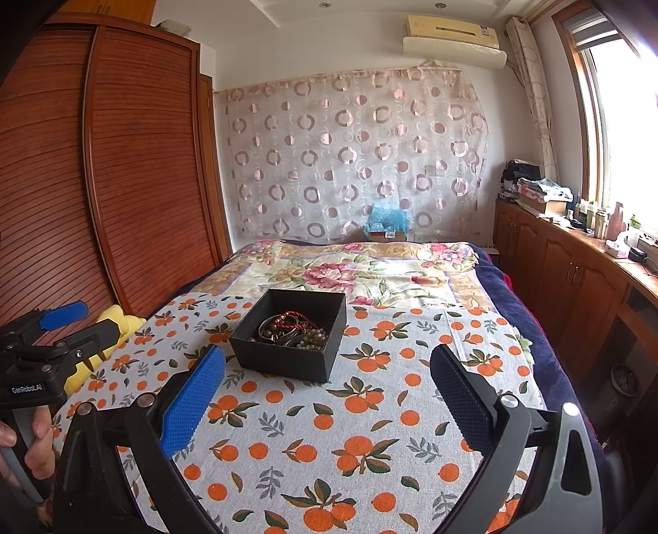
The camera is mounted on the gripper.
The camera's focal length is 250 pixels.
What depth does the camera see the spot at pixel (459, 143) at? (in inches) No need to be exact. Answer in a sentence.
The distance between the lens and the spot at pixel (459, 143) is 64 in.

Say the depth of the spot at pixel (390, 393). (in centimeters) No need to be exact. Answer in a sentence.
The spot at pixel (390, 393) has a depth from the camera of 27 cm.

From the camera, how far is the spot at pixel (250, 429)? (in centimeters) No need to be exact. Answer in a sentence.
The distance from the camera to the spot at pixel (250, 429) is 24 cm.

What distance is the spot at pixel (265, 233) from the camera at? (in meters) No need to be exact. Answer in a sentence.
Along the camera's viewing axis, the spot at pixel (265, 233) is 2.36 m out.

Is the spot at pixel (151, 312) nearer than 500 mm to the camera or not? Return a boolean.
false

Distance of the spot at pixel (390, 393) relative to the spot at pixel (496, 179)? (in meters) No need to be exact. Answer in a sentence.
The Euclidean distance from the spot at pixel (496, 179) to the spot at pixel (390, 393) measures 2.20 m.

